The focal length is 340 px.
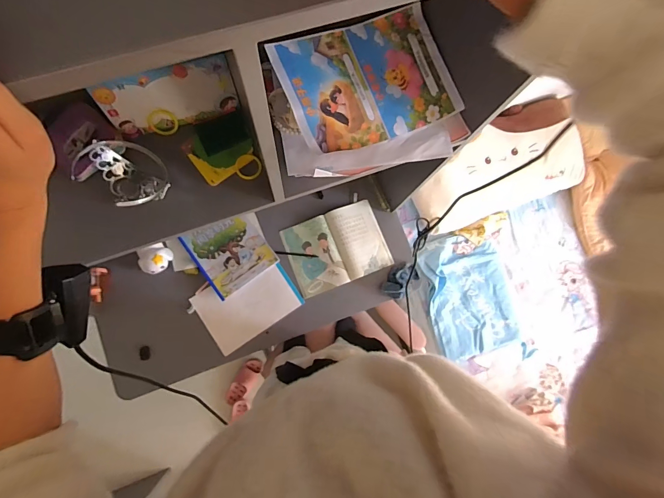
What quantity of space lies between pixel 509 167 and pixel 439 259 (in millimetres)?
486

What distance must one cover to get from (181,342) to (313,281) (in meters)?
0.440

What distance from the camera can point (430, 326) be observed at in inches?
54.10

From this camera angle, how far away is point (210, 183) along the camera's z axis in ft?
1.892

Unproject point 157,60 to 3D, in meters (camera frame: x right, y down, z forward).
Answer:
(-0.108, -0.117, 0.213)

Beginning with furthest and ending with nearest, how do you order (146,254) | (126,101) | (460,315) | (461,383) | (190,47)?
1. (460,315)
2. (146,254)
3. (126,101)
4. (461,383)
5. (190,47)

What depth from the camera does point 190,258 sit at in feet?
3.485

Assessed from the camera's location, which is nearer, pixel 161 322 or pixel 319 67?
pixel 319 67

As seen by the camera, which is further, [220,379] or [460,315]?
[220,379]

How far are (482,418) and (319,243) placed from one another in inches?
33.91

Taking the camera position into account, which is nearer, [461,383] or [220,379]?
[461,383]

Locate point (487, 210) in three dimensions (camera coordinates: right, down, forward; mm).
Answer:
(652, -163, 1442)

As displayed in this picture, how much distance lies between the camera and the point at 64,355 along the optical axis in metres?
1.038

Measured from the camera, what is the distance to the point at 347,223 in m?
1.125

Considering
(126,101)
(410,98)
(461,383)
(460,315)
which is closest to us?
(461,383)

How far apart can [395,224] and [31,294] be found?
1.002m

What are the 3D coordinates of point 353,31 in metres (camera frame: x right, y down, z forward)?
(0.038, -0.380, 0.599)

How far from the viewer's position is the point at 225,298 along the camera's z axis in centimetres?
105.5

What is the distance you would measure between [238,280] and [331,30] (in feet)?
2.403

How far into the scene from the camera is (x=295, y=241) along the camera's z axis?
1.116 metres

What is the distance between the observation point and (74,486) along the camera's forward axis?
0.248 m

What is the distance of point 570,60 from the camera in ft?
0.489

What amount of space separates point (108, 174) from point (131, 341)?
66.3cm
